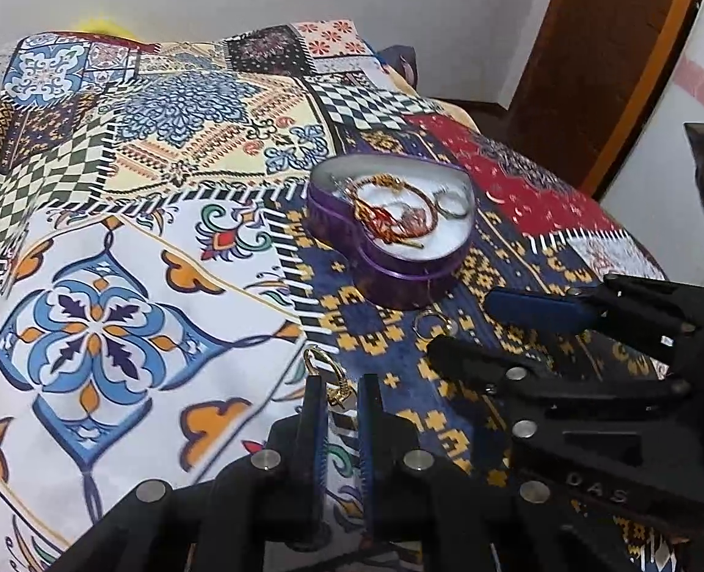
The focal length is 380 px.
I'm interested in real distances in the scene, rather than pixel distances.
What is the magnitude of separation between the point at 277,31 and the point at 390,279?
68.7 centimetres

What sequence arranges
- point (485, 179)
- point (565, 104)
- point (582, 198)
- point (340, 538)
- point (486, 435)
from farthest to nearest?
point (565, 104)
point (582, 198)
point (485, 179)
point (486, 435)
point (340, 538)

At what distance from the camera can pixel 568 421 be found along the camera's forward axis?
94 mm

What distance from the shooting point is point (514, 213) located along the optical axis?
251mm

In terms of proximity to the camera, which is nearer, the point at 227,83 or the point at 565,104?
the point at 227,83

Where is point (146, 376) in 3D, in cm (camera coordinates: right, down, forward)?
(-7.9, 3.5, 12.6)

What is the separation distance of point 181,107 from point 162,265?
0.163 m

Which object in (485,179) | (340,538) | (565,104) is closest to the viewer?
(340,538)

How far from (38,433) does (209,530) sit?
0.084m

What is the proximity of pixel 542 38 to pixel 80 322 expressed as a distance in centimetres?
223.9

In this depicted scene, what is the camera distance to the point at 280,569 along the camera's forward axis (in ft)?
0.280

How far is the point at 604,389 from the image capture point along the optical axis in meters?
0.101

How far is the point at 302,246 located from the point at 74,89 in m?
0.460

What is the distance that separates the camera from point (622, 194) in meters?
0.953

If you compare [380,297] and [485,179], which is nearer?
[380,297]

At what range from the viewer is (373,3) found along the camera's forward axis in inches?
47.82

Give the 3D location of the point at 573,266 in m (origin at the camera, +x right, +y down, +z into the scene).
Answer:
(0.147, -0.014, 0.220)

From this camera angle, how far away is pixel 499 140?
1.788m

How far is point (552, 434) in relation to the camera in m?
0.093

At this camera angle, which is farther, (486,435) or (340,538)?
(486,435)

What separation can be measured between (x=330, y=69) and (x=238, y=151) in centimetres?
45.3

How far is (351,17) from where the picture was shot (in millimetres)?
1239

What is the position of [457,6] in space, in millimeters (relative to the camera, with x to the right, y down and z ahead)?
(496, -1307, 1348)
